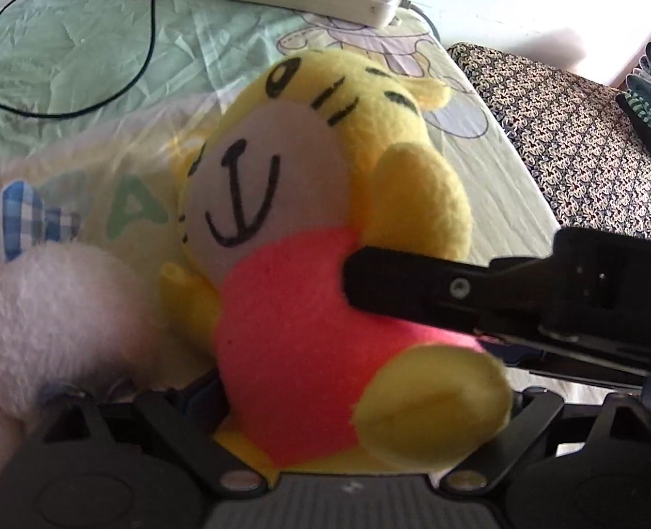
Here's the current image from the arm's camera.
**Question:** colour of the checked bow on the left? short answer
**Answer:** blue and white

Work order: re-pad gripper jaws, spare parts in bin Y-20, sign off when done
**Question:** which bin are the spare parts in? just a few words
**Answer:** bin Y-20

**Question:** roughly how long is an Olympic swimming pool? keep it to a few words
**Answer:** 50 metres

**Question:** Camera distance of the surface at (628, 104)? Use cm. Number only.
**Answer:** 61.5

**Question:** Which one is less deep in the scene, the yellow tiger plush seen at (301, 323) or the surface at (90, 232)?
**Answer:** yellow tiger plush seen at (301, 323)

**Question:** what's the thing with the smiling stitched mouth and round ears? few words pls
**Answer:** a plush toy animal

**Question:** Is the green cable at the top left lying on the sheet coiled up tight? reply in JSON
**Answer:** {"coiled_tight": false, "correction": "the cable at the top left is black, not green, and it lies in a loose curve"}

